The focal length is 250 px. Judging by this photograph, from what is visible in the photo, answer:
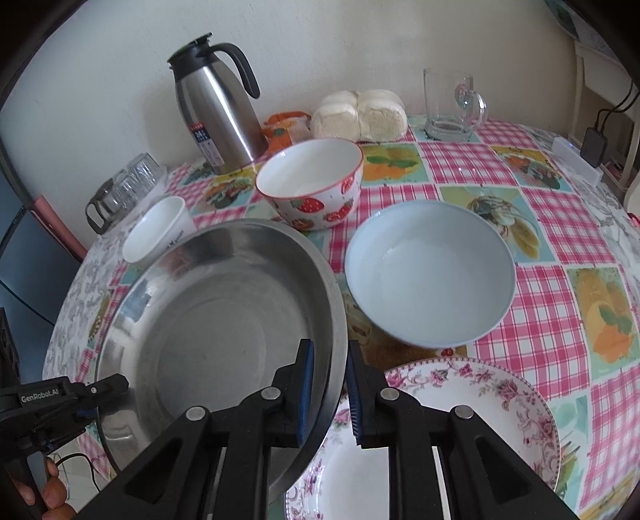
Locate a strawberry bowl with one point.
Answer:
(312, 188)

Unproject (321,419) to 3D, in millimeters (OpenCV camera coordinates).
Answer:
(-1, 59, 94)

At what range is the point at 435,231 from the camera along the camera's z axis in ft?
0.58

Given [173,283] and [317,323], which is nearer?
[317,323]

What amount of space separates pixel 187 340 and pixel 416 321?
178mm

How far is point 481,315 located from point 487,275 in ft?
0.11

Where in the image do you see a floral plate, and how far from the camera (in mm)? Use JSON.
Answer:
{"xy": [493, 417], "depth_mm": 118}

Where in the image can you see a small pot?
[104,201]

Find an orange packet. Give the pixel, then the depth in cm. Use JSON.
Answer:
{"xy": [284, 128], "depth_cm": 35.6}

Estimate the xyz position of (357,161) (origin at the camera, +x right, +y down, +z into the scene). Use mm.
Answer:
(33, -121, 223)

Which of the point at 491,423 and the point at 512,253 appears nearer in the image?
the point at 491,423

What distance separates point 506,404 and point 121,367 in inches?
12.37

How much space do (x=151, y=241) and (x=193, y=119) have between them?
0.22 meters

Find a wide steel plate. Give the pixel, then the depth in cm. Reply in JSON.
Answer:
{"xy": [208, 320], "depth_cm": 18.1}

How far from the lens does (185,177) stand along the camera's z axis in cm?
46.2

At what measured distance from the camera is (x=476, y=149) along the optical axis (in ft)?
0.94

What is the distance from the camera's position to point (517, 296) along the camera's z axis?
16.4 centimetres

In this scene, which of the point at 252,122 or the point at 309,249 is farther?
the point at 252,122

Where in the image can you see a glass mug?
(450, 104)

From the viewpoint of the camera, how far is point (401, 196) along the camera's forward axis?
0.26 metres

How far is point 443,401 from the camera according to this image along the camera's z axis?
0.14 meters

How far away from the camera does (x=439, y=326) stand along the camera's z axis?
14.9 centimetres

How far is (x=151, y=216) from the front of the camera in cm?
28.9
